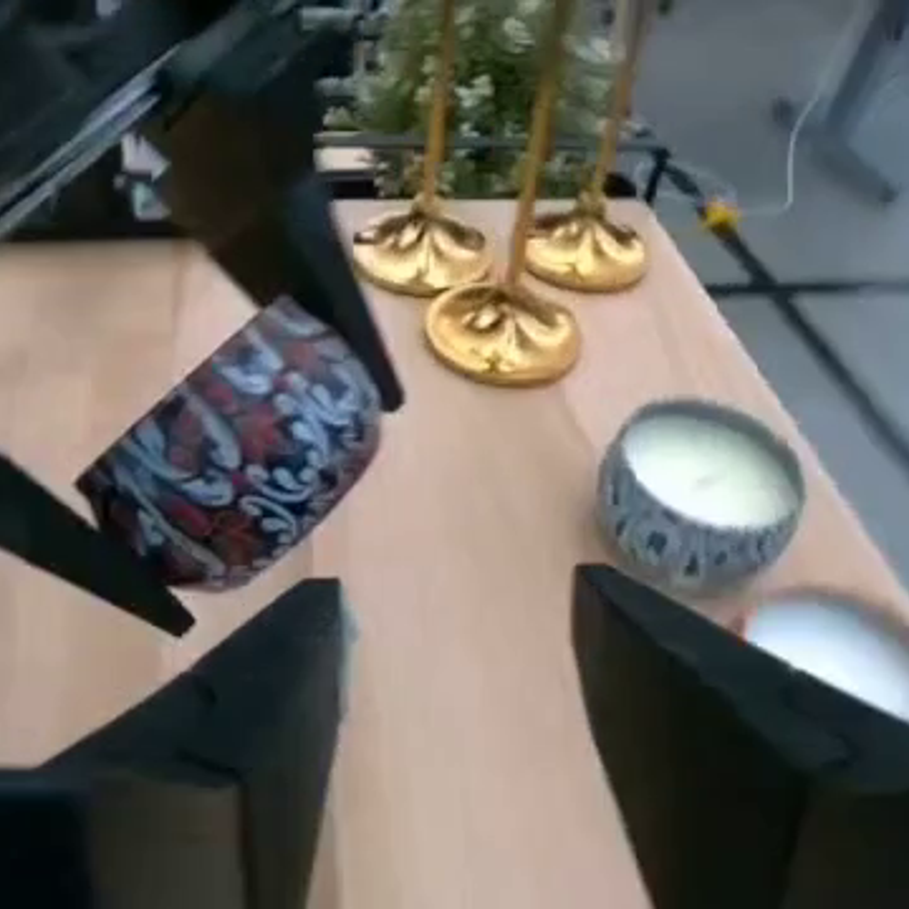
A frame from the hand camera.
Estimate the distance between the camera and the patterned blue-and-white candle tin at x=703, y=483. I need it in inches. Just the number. 10.0
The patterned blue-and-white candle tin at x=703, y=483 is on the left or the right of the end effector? right
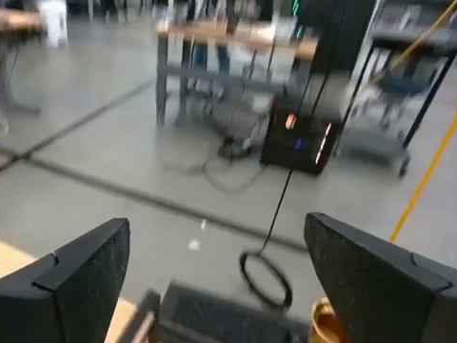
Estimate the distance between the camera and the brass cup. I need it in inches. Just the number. 7.8
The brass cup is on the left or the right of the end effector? right
